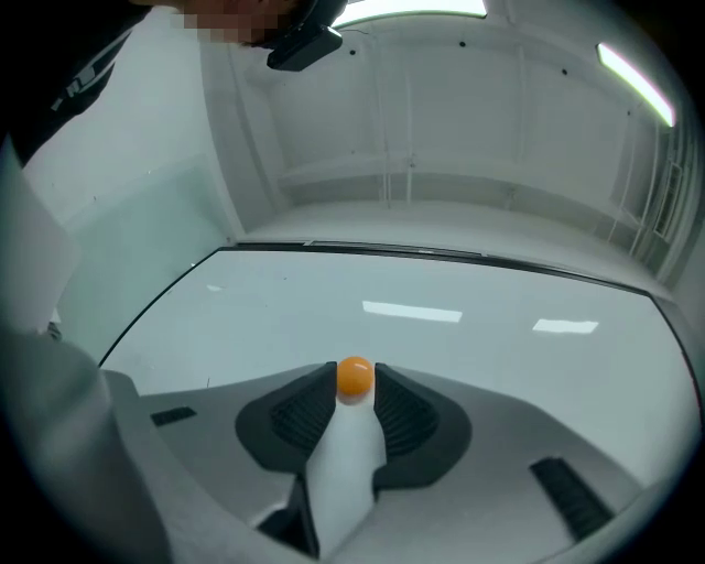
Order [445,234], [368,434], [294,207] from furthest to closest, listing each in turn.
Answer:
[294,207], [445,234], [368,434]

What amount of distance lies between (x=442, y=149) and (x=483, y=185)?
22.86 inches

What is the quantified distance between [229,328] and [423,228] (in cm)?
122.5

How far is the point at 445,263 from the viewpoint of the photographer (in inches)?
8.60

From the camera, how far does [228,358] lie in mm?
144

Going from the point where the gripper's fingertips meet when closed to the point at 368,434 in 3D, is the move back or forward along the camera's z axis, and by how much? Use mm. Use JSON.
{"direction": "back", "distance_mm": 19}

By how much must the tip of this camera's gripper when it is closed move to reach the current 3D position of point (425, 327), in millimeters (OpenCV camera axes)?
(73, -9, 40)

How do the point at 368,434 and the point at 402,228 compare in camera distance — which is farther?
the point at 402,228

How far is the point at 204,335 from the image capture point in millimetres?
173

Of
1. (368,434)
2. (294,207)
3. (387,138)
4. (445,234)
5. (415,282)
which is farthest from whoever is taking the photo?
(294,207)

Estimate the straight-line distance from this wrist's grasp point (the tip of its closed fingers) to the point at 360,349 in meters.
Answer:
0.037

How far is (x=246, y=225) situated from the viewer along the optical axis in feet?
5.442

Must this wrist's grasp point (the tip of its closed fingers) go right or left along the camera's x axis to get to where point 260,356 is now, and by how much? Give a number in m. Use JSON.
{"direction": "left", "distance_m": 0.087}

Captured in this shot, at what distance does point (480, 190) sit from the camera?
1392 millimetres

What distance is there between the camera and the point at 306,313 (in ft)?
0.602

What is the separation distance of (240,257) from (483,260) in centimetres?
48.7

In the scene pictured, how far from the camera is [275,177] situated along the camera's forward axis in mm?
1905

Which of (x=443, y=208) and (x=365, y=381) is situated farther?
(x=443, y=208)

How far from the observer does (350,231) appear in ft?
3.939

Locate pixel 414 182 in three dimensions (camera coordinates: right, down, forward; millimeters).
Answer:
(632, -1052, 1565)

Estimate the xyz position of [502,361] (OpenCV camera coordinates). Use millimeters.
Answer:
(124, 68, 104)

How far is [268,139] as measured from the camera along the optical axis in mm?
1613

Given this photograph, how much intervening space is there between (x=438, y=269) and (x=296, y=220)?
170.9 centimetres

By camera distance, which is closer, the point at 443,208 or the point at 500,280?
the point at 500,280

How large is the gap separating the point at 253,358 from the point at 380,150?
196.0cm

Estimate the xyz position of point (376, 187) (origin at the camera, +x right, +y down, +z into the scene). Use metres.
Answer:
(0.240, -1.070, 1.754)

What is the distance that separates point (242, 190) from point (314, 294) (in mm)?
2150
